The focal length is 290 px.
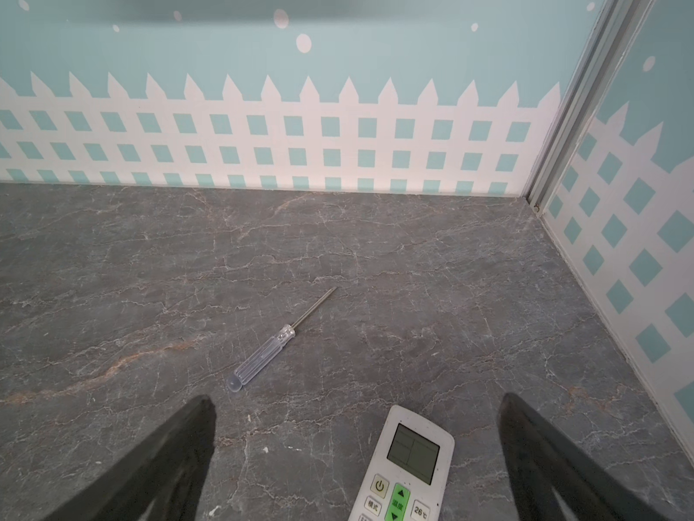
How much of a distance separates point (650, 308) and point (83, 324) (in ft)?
2.055

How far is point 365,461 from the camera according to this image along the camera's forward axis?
0.795 ft

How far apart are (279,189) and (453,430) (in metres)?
0.453

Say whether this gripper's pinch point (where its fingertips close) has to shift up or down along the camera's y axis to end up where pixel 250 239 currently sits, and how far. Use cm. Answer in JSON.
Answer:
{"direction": "up", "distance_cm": 7.6}

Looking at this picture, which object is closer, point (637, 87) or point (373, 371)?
point (373, 371)

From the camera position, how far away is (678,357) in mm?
286

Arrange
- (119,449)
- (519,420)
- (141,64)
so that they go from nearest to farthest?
1. (519,420)
2. (119,449)
3. (141,64)

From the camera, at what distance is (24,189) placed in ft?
1.702

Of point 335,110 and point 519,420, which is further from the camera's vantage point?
point 335,110

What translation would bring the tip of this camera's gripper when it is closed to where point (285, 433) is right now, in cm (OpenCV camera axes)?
(-5.4, 9.1, 16.1)

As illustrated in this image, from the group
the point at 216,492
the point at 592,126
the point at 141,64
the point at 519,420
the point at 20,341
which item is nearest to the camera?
the point at 519,420

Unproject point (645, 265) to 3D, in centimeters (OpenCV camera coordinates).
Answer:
(33.9, 0.4, 32.0)

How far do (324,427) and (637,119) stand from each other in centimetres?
47.0

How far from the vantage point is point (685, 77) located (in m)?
0.276

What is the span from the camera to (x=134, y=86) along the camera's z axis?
0.450 m

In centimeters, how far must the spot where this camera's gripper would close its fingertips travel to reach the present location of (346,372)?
20.3

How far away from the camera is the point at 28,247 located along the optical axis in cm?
41.9

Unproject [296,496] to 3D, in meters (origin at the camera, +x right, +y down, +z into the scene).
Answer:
(-0.038, 0.167, 0.229)

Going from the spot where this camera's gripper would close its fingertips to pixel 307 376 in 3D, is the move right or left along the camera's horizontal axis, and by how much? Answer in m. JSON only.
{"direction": "left", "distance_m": 0.040}

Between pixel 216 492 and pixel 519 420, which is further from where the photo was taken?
pixel 216 492

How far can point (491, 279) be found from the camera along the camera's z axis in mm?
365

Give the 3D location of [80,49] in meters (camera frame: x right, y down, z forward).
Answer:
(-0.385, -0.285, 0.422)

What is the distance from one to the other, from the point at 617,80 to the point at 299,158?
46.0cm

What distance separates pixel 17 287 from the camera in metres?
0.370

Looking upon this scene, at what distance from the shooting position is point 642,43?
1.054 feet

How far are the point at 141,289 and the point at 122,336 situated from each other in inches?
2.38

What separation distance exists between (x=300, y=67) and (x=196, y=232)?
0.884 ft
